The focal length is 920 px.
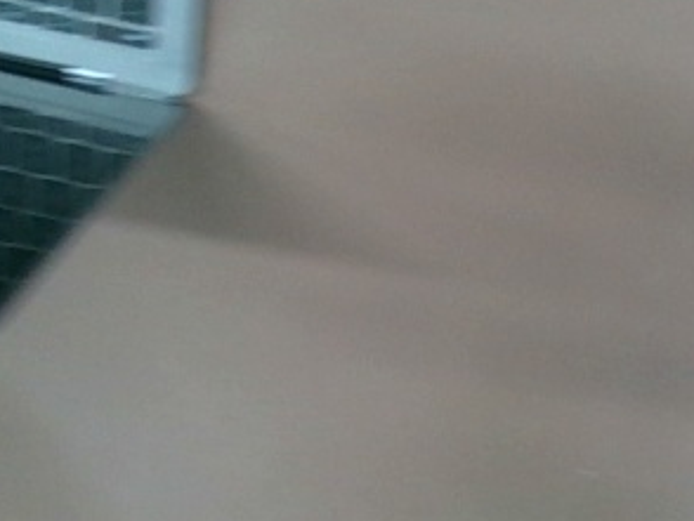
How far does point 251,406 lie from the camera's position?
0.487m

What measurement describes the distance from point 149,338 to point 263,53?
158 mm

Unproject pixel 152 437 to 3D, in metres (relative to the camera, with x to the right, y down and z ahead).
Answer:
(-0.103, 0.096, 0.501)

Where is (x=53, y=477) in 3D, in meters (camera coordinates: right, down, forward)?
(-0.160, 0.121, 0.520)

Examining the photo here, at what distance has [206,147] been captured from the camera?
42.5 centimetres

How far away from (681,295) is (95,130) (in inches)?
10.82

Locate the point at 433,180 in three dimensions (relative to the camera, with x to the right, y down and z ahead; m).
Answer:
(0.040, -0.036, 0.421)

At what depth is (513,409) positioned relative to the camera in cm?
47.4

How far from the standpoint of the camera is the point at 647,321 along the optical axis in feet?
1.456

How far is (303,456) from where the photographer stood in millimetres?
499

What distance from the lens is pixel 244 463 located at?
50.5cm

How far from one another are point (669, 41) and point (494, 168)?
9.3 cm

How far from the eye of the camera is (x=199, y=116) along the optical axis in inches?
16.49

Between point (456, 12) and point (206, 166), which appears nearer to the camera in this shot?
point (456, 12)

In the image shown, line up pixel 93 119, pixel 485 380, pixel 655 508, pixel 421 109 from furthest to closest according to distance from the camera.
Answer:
pixel 655 508
pixel 485 380
pixel 421 109
pixel 93 119

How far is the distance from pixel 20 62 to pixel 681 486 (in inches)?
15.42

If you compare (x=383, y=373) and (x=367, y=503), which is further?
(x=367, y=503)

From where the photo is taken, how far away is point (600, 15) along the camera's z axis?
38.2cm

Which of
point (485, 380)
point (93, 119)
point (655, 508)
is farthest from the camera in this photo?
point (655, 508)

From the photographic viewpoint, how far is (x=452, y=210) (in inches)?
16.82

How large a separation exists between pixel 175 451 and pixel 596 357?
231 mm

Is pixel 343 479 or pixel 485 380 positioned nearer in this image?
pixel 485 380

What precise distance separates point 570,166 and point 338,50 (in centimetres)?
11.4
